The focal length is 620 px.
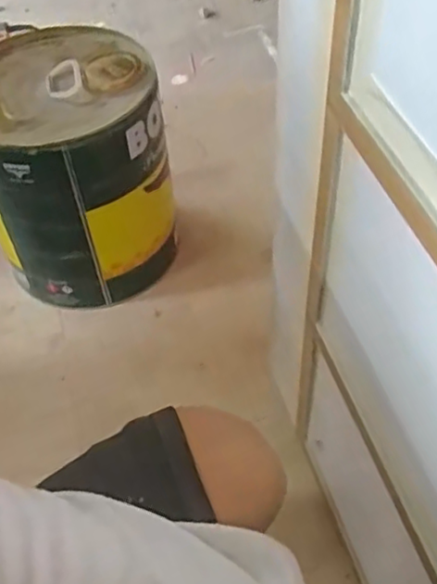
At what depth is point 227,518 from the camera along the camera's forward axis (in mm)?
369

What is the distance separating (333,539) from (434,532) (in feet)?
0.873

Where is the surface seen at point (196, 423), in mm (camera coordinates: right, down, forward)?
(-14, 86, 404)

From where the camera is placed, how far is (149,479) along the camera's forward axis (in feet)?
1.232

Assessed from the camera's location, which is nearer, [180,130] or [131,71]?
[131,71]

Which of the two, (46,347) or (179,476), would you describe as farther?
(46,347)

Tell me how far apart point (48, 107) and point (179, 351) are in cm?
36.1

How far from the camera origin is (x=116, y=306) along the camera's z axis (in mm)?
919

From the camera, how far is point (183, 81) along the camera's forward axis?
1480 mm

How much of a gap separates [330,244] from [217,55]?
3.681ft

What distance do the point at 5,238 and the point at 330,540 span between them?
22.80 inches

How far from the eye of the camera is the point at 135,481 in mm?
377

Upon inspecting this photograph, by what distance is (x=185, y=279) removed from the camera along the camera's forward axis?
3.214ft

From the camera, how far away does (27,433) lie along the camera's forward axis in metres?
0.834

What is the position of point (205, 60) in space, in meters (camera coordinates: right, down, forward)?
(-0.032, -0.545, 1.493)

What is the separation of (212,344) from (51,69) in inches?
16.35

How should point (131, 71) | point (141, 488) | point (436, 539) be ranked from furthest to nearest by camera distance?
point (131, 71) → point (436, 539) → point (141, 488)

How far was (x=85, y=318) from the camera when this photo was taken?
3.002ft

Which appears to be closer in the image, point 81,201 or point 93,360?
point 81,201

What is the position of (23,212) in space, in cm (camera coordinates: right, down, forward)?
(-25.7, -10.4, 82.0)

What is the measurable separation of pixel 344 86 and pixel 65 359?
61.7cm

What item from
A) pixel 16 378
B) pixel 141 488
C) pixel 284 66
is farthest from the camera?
pixel 16 378

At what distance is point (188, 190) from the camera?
112.0 cm
